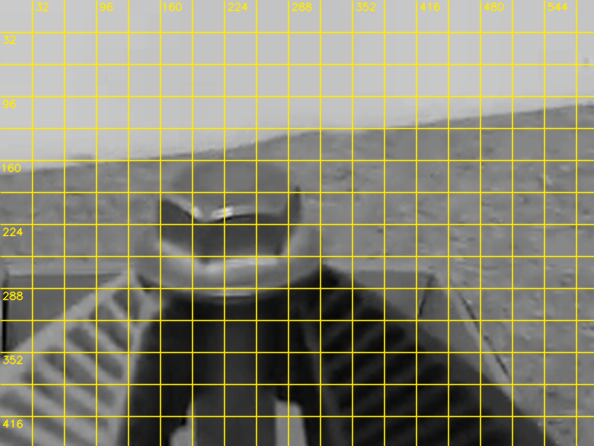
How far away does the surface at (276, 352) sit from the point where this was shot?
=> 12.1 cm.
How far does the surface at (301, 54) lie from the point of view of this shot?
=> 63.5 cm.
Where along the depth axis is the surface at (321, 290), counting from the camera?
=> 11.8 cm.
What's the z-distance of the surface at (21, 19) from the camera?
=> 53.6 cm.
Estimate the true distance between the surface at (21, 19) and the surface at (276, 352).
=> 45.7 cm.
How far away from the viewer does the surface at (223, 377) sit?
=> 12.0 cm.
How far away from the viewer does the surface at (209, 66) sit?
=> 60.8 cm.
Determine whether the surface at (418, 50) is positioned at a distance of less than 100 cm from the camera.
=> Yep.
